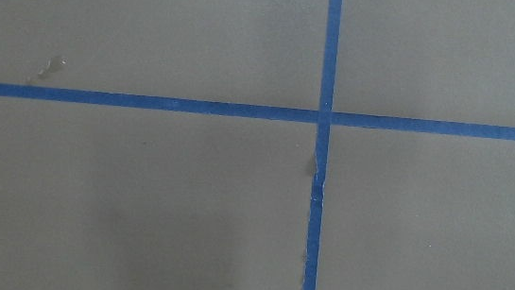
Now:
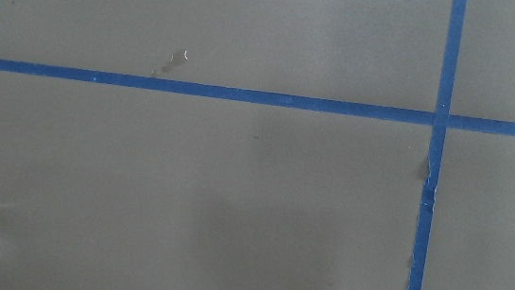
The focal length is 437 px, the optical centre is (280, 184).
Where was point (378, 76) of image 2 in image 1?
[263, 76]
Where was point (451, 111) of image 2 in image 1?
[333, 109]
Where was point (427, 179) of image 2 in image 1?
[315, 175]
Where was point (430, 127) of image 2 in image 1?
[315, 124]
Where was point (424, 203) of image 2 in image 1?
[314, 199]
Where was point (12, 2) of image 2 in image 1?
out of view
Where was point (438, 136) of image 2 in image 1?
[323, 133]
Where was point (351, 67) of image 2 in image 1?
[236, 68]
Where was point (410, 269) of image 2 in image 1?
[305, 263]
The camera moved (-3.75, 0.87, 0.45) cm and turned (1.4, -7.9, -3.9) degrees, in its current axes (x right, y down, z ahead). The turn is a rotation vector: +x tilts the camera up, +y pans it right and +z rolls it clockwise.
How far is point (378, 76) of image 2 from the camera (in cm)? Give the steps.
Same point in image 1: (263, 76)
Lens distortion: small
Corrected for the turn = (263, 76) rotated by (-1.4, 7.9, 3.9) degrees = (330, 88)
Disparity in x = 330 − 378 = -48 px
Pixels from centre = 330 − 280 = 50 px
Depth = (focal length × move right − pixels from centre × move ahead) / disparity = (437 × (-3.75) − 50 × 0.45) / (-48) = (-1638.75 − 22.5) / (-48) = -1661.25 / (-48) = 34.6 cm
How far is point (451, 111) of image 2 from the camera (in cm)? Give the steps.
Same point in image 1: (333, 109)
Lens distortion: small
Corrected for the turn = (333, 109) rotated by (-1.4, 7.9, 3.9) degrees = (400, 124)
Disparity in x = 400 − 451 = -51 px
Pixels from centre = 400 − 280 = 120 px
Depth = (focal length × move right − pixels from centre × move ahead) / disparity = (437 × (-3.75) − 120 × 0.45) / (-51) = (-1638.75 − 54) / (-51) = -1692.75 / (-51) = 33.2 cm
